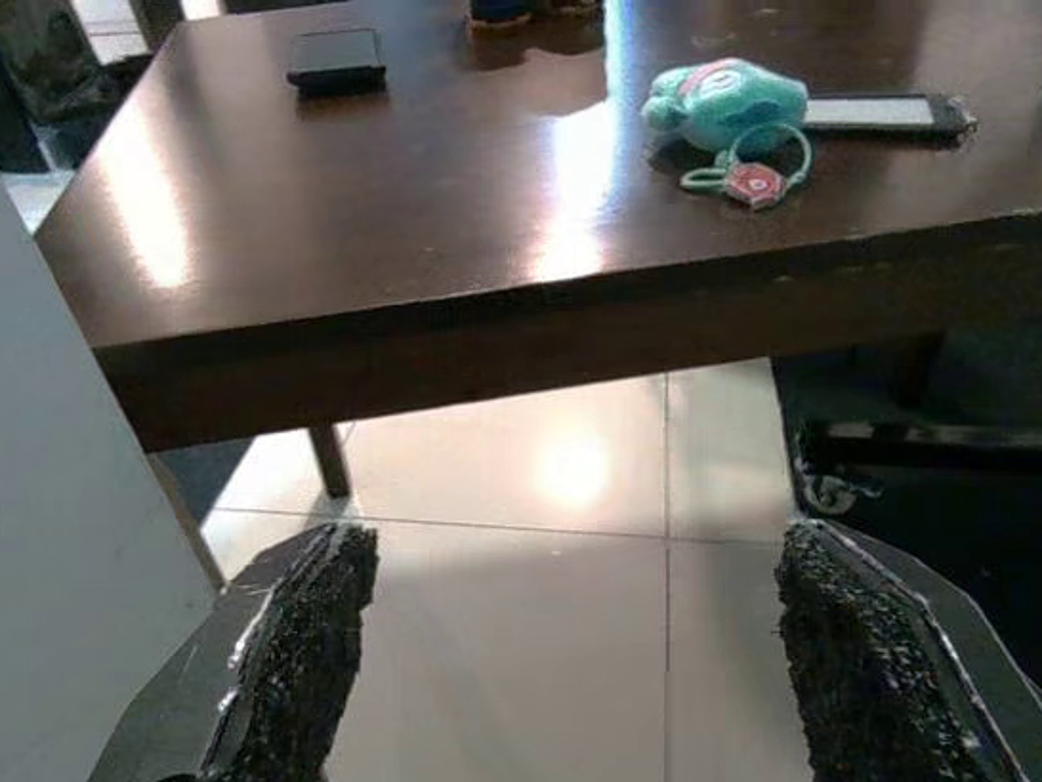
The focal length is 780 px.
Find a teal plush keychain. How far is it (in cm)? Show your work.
Position in the image: (729, 105)
Endpoints: (711, 190), (747, 63)
Size in pixels = √((747 - 711)² + (190 - 63)²) = 132 px
Physical size ≈ 7.6 cm
Distance = focal length × physical size / size in pixels = 780 × 7.6 / 132 = 44.9 cm
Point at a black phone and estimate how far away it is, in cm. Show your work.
Position in the image: (331, 61)
Endpoints: (290, 65), (381, 58)
Size in pixels = √((381 - 290)² + (65 - 58)²) = 91 px
Physical size ≈ 7.8 cm
Distance = focal length × physical size / size in pixels = 780 × 7.8 / 91 = 66.9 cm
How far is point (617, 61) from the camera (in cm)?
60.9
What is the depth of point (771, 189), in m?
0.40
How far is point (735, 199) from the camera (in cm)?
41.0
